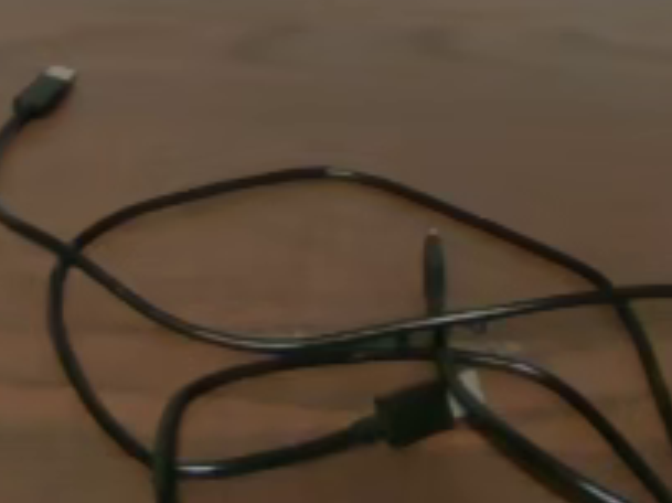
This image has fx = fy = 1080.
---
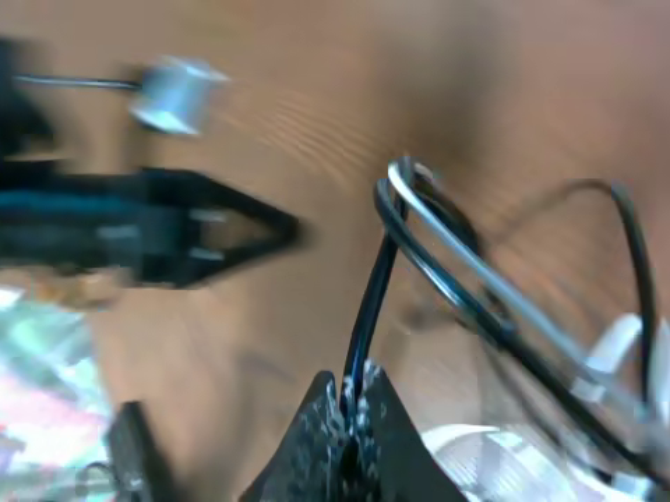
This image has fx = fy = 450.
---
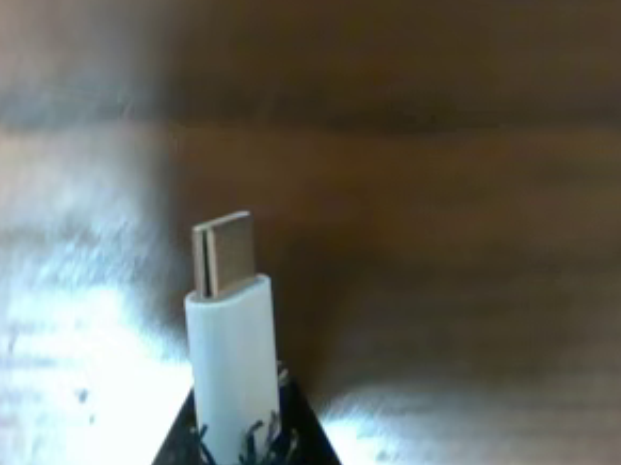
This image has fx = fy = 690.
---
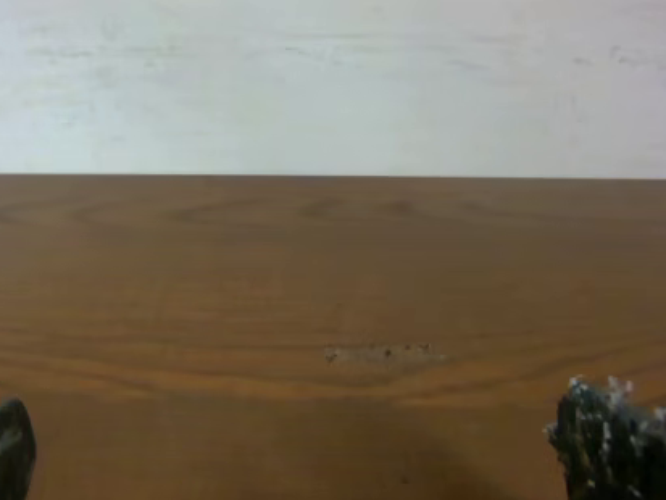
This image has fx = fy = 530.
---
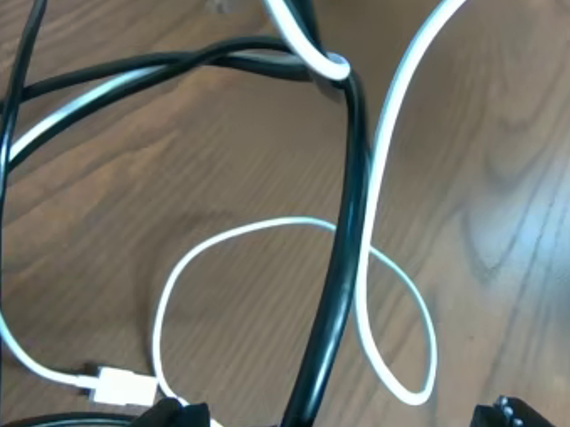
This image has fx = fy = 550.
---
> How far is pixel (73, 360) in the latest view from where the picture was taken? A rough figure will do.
9 in from the camera.
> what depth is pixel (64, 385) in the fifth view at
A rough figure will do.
The camera is 9 in from pixel (64, 385) in the fifth view.
